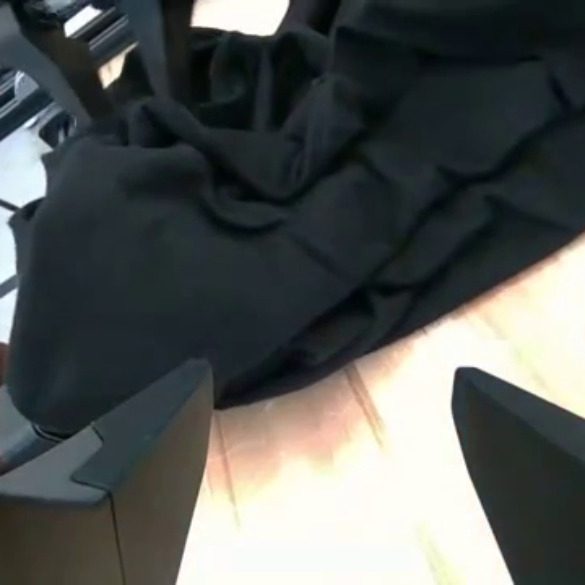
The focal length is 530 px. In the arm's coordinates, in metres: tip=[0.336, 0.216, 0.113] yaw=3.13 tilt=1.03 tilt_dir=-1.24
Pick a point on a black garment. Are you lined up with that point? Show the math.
Black garment: pixel (260, 228)
Where the gripper would land if lowered straight down: (470, 500)
Gap right in the picture ≈ -0.052 m
Gap up in the picture ≈ 0.100 m
Picture right, in the arm's axes = (cos(yaw), sin(yaw)) = (cos(3.13), sin(3.13)) = (-1.000, 0.012)
Picture up, in the arm's axes = (-sin(yaw), cos(yaw)) = (-0.012, -1.000)
Move = gap right × picture right + gap up × picture up = -0.052 × (-1.000, 0.012) + 0.100 × (-0.012, -1.000) = (0.051, -0.101) m
Goal = tip + move = (0.336, 0.216) + (0.051, -0.101) = (0.387, 0.115) m
Distance to move = √(0.051² + (-0.101)²) = 0.113 m
Lined up (within 0.02 m)? 0.113 ≥ 0.02, so no
